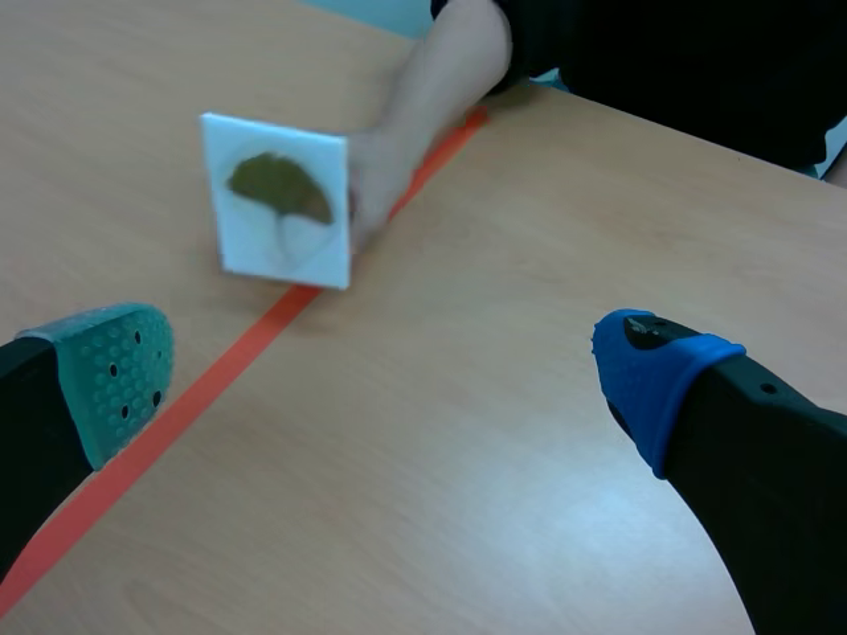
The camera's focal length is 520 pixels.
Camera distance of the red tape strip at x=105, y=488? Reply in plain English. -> From the look of it, the red tape strip at x=105, y=488 is 29.1 cm from the camera.
